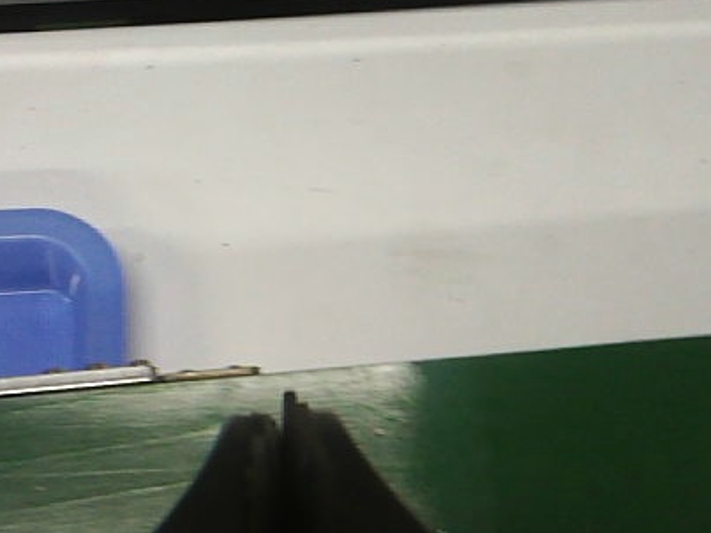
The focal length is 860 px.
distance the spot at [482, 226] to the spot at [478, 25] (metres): 0.105
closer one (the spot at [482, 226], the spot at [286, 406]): spot at [286, 406]
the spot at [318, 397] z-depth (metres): 0.277
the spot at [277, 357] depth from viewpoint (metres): 0.345
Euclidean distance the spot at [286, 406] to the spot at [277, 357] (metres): 0.218
